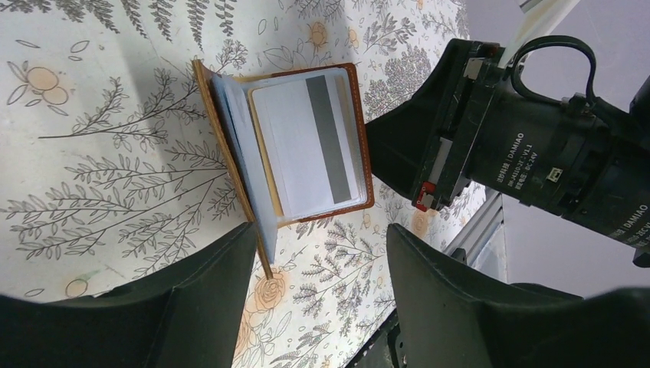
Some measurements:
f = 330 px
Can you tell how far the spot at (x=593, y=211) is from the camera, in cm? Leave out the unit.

16.1

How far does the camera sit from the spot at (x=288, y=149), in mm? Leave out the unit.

215

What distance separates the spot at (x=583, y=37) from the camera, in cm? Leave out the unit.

44.5

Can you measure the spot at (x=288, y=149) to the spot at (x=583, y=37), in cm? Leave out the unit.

47.6

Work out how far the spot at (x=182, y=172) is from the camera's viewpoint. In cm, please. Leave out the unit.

18.5

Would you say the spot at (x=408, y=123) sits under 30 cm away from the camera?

Yes.

